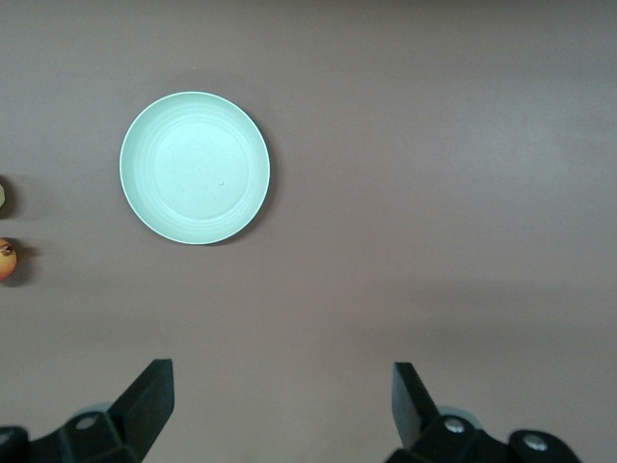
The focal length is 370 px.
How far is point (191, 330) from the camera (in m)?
0.612
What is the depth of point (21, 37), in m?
0.561
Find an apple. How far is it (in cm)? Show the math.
Pixel: (6, 261)
Edge pixels: (9, 242), (9, 276)
Apparent size = 276 - 242 = 34 px
Physical size ≈ 5.2 cm
Distance from the camera = focal length * physical size / apparent size = 370 * 5.2 / 34 = 56.6 cm
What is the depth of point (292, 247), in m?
0.592
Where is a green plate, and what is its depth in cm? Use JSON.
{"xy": [195, 167], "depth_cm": 57.6}
